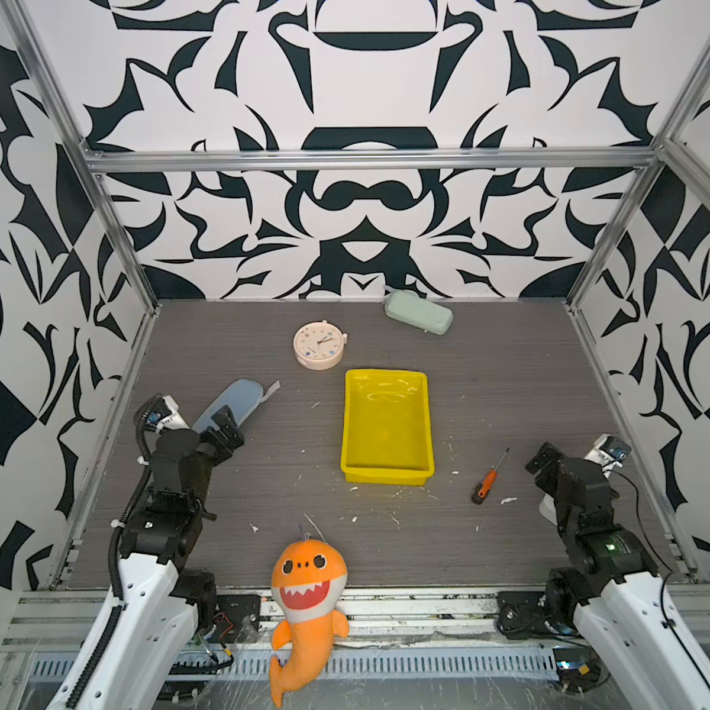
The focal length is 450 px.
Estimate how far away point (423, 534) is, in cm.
85.3
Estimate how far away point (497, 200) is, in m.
1.056
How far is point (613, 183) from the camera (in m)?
1.020
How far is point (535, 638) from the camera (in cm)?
72.9
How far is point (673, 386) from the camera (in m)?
0.911
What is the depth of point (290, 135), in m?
0.933
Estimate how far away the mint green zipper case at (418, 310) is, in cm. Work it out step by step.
Endpoints: (385, 296), (451, 325)
Physical size ≈ 19.4 cm
Size in the image = √((451 − 385)² + (325 − 296)²) = 72 px
Depth = focal length × physical size ÷ size in the image = 450 × 19.4 ÷ 72 = 121.2 cm
